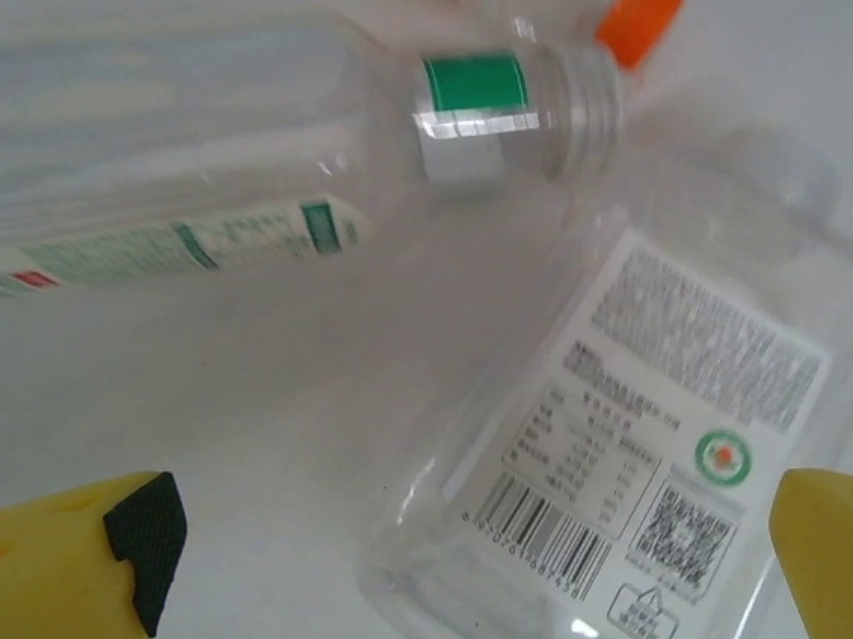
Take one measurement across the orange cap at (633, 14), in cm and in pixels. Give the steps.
Real span ≈ 1.9 cm
Opposite edges: (615, 1), (664, 37)
Apparent span = sqrt((664 - 615)^2 + (37 - 1)^2) = 61 px
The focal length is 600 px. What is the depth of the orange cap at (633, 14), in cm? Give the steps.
Depth = focal length * real span / apparent span = 600 * 1.9 / 61 = 18.7 cm
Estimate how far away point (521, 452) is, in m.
0.135
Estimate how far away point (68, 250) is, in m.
0.143
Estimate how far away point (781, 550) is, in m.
0.092
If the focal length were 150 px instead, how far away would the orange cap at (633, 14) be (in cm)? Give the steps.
Depth = focal length * real span / apparent span = 150 * 1.9 / 61 = 4.7 cm
